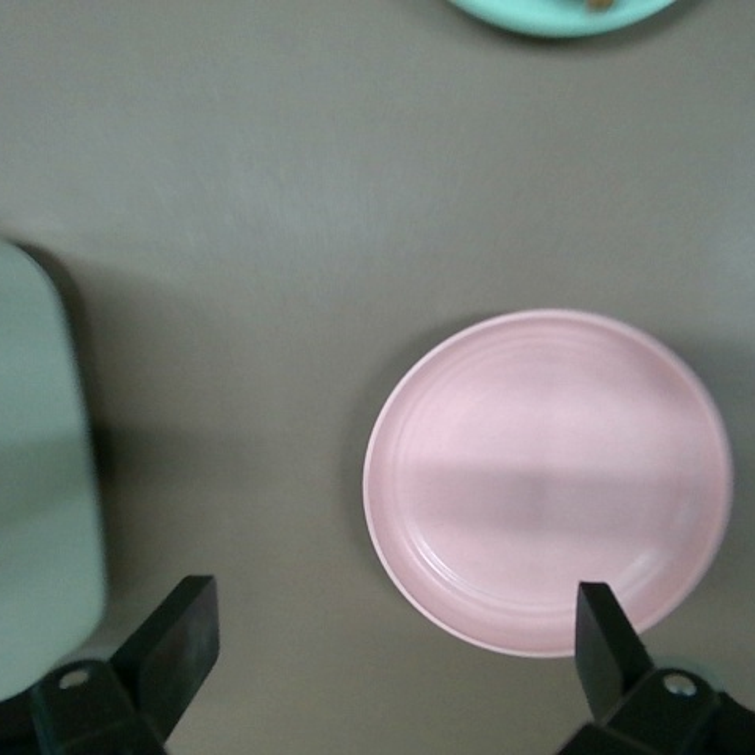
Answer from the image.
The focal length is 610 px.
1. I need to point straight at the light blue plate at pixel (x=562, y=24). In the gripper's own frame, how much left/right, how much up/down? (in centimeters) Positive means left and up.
(-7.3, 22.9)
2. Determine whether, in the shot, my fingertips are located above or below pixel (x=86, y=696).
above
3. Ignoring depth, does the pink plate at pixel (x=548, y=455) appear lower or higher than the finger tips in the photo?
higher
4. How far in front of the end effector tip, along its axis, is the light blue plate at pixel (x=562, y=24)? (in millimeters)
158
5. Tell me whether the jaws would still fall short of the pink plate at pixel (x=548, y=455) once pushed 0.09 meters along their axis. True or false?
true
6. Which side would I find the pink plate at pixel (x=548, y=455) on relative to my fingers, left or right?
right
